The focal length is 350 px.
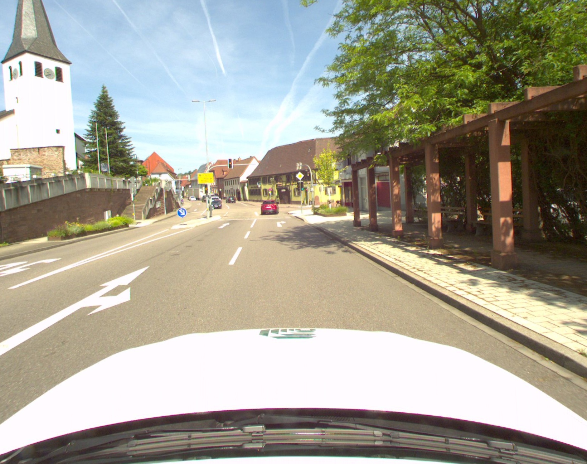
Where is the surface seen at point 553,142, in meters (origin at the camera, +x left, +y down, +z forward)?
(-5.40, -1.86, 7.26)

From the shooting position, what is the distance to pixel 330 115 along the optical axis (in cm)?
1032

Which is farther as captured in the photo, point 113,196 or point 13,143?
point 13,143

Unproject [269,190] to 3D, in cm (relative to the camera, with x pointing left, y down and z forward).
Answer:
(460, -760, 6334)

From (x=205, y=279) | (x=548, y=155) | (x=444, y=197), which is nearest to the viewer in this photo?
(x=205, y=279)

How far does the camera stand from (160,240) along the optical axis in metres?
14.1

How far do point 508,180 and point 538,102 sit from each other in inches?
198

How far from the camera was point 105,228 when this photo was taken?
23.2m

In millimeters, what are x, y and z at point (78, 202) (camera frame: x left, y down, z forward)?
(16798, -2256, 26413)

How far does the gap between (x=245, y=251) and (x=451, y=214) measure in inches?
305

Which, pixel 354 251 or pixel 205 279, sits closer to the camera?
pixel 205 279

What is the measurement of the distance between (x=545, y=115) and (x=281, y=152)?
67.9 metres

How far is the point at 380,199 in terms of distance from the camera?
27.7m

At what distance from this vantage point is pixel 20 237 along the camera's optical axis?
1764 centimetres

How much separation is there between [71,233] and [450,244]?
18.1 metres

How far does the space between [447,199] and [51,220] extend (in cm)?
2254

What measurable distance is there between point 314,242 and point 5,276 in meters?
8.77

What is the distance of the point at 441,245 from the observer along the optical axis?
9465mm

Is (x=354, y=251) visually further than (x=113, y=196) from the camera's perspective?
No

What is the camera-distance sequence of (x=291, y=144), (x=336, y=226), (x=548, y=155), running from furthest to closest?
(x=291, y=144)
(x=336, y=226)
(x=548, y=155)

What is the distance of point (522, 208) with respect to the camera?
9.66 m

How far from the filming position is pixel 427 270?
686 cm

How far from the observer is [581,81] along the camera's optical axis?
4514mm
